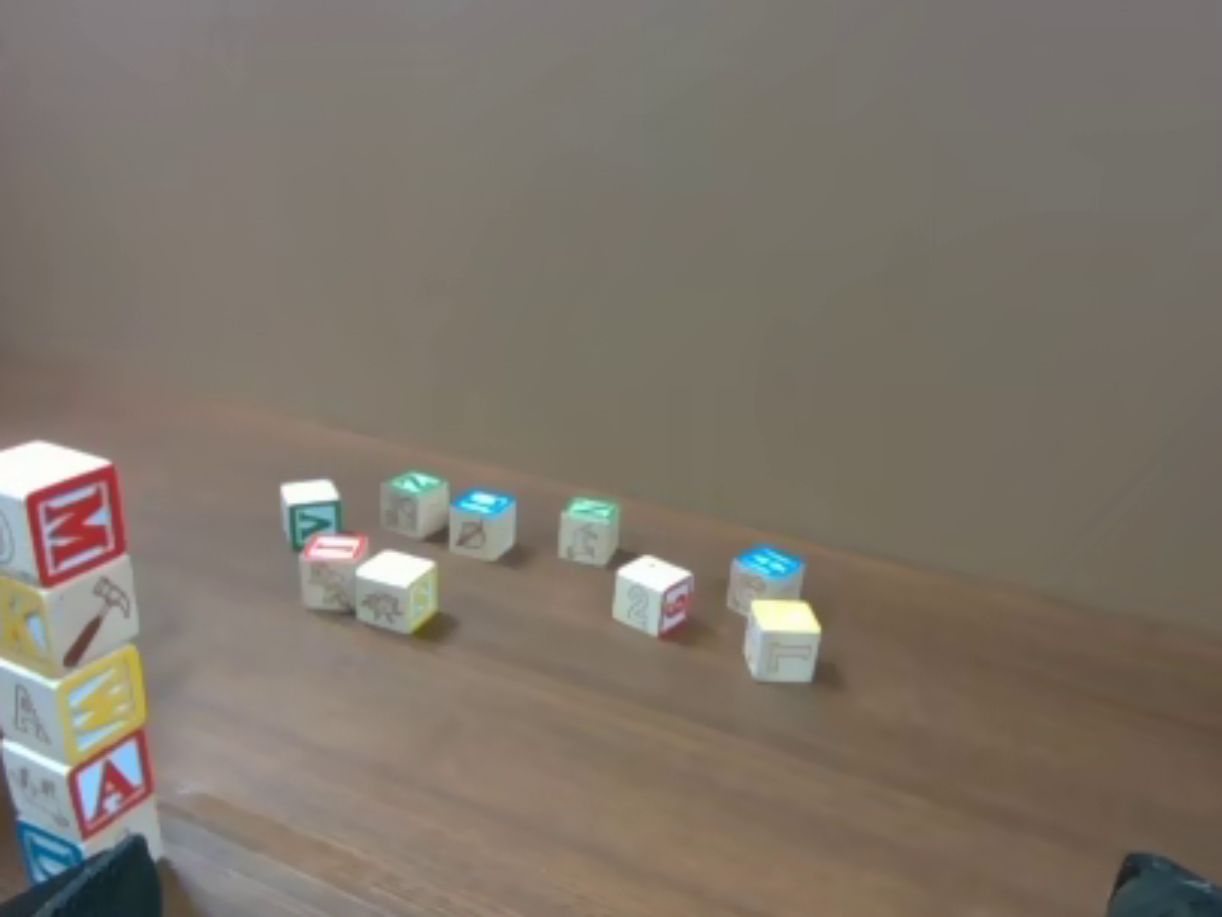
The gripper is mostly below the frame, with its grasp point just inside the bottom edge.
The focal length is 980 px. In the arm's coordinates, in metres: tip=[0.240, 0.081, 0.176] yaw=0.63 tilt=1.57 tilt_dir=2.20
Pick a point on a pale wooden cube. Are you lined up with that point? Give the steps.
Pale wooden cube: at (396, 601)
Spot straight below the gripper: below the picture
Gap right in the picture ≈ -0.103 m
Gap up in the picture ≈ 0.361 m
Picture right, in the arm's axes = (cos(yaw), sin(yaw)) = (cos(0.63), sin(0.63)) = (0.808, 0.589)
Picture up, in the arm's axes = (-sin(yaw), cos(yaw)) = (-0.589, 0.808)
Move = gap right × picture right + gap up × picture up = -0.103 × (0.808, 0.589) + 0.361 × (-0.589, 0.808) = (-0.296, 0.231) m
New position = tip + move = (0.240, 0.081) + (-0.296, 0.231) = (-0.056, 0.312) m
Length of the move = √((-0.296)² + 0.231²) = 0.375 m
Lined up (within 0.02 m)? 0.375 ≥ 0.02, so no
